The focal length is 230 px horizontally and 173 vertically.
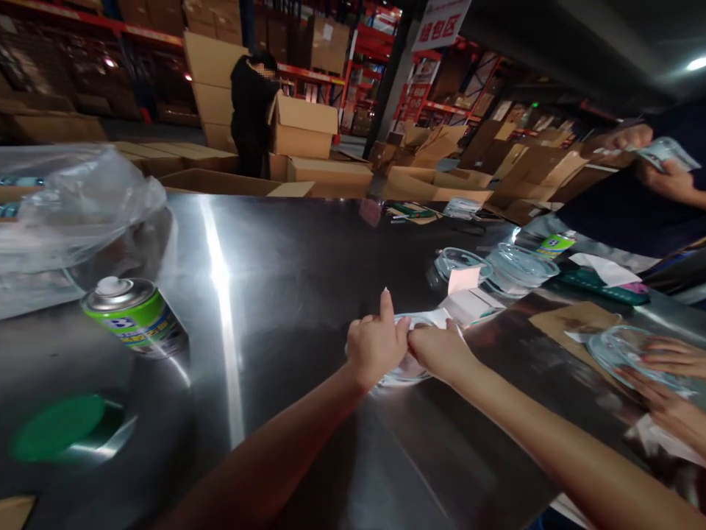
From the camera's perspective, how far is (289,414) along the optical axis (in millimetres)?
255

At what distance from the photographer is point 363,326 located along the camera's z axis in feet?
1.132

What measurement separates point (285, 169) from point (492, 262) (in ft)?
6.843

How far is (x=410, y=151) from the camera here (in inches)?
151.22

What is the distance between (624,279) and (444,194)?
3.576 feet

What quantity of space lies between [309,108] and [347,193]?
81.5 centimetres

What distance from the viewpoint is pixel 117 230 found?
1.308ft

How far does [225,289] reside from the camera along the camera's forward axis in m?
3.326

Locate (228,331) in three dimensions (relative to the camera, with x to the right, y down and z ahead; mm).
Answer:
(-1985, 1399, 3677)

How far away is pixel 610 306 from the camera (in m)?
0.796

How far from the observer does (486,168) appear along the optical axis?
210.04 inches

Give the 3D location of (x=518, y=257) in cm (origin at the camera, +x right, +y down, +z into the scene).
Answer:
(46.3, -2.9, 66.6)

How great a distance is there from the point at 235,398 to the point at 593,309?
19.815 feet

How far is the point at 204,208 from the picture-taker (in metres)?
3.416

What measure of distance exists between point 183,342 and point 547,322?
77.6 cm

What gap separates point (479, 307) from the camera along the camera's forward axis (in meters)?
0.491

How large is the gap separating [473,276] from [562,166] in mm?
3553

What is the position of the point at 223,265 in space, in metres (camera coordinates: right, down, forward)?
(-1.851, 0.019, 3.247)
